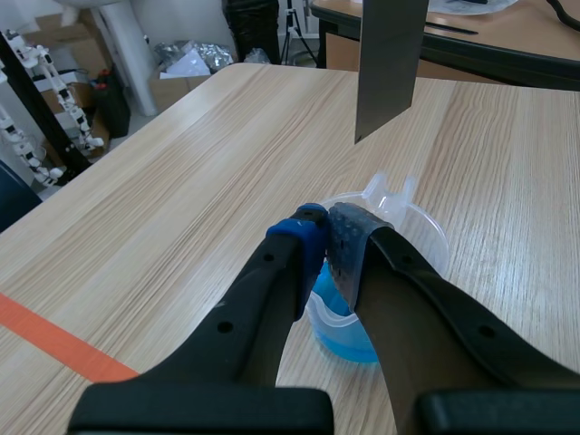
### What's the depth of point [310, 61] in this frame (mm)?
2321

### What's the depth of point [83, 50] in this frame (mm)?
1965

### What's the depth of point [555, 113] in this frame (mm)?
437

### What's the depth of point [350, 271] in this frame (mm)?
115

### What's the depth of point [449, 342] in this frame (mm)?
69

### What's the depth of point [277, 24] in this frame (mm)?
2128

